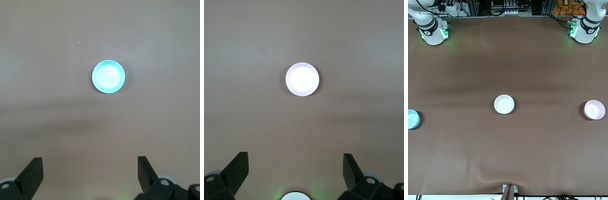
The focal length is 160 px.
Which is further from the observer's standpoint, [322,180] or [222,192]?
[322,180]

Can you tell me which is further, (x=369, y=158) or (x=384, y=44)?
(x=369, y=158)

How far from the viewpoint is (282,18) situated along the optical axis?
0.594m

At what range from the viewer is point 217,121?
25.95 inches

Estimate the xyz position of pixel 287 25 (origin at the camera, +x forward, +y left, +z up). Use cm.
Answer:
(59.7, 6.2, 27.4)

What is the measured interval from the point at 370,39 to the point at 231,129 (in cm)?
64.7

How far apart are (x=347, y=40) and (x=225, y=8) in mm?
461

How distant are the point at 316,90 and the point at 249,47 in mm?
299

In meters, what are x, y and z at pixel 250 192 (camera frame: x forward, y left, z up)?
(0.700, 0.234, -0.404)

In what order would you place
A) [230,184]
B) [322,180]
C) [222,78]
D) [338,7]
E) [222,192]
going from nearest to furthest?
[222,192]
[230,184]
[338,7]
[222,78]
[322,180]

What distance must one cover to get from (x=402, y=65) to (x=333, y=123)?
1.114 feet

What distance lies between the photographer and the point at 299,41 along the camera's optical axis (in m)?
0.604

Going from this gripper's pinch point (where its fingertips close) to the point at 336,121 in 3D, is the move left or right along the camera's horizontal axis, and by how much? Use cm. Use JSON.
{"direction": "right", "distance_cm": 13.8}

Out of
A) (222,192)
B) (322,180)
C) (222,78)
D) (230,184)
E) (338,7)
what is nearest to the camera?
(222,192)

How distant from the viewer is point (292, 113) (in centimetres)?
64.4

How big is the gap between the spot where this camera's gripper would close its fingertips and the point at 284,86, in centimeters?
48.5

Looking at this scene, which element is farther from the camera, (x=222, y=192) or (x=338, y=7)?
(x=338, y=7)

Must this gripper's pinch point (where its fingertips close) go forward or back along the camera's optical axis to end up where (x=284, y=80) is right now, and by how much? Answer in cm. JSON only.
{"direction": "forward", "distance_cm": 46.3}

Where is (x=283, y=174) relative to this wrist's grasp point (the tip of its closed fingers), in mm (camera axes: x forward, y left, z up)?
(518, 80, -252)

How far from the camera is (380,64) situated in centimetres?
60.4

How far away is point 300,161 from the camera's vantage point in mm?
671

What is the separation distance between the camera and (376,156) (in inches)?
25.73

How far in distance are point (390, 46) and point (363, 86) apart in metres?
0.175

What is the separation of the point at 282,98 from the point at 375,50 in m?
0.394

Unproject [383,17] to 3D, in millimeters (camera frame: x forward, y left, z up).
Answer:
(580, -288, 300)

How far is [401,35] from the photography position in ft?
1.926

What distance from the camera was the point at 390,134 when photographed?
639mm
